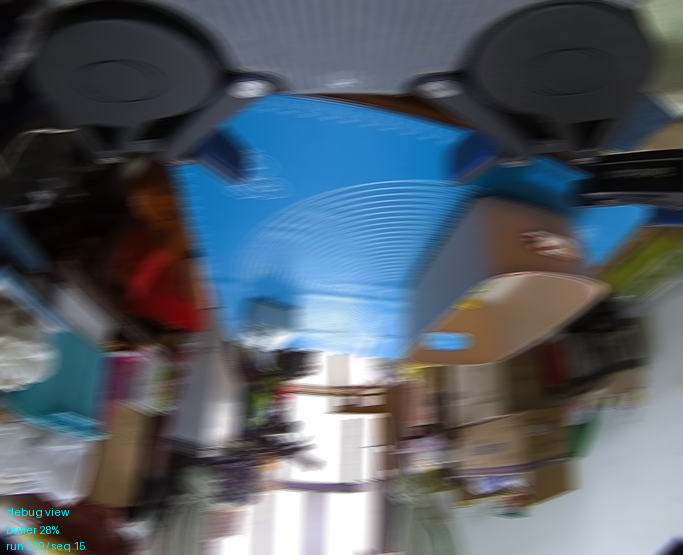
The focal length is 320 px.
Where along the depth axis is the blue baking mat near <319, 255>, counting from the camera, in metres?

0.449

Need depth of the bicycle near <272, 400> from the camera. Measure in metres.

1.079

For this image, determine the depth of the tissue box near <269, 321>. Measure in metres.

0.555

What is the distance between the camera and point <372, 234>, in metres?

0.405

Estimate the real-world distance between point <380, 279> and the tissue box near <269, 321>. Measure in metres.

0.215

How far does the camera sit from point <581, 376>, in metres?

0.923

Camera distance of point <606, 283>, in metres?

0.877

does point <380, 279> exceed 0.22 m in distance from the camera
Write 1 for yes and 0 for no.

1

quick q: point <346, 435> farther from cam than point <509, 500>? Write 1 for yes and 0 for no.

1

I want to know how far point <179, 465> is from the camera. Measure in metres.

1.594

